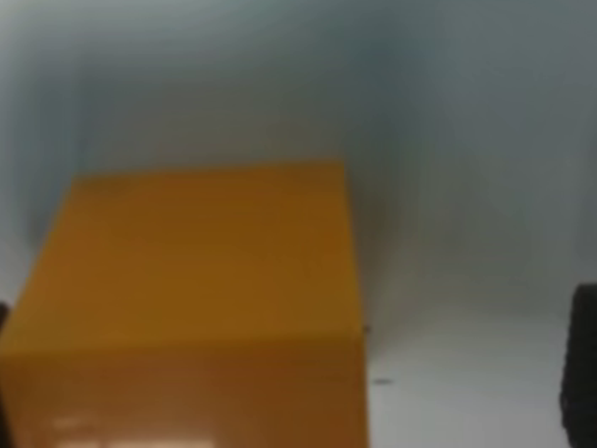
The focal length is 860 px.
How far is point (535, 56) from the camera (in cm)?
12.3
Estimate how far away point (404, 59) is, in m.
0.123
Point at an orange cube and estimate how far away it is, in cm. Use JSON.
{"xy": [188, 302], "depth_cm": 9.8}
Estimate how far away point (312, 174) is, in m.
0.125
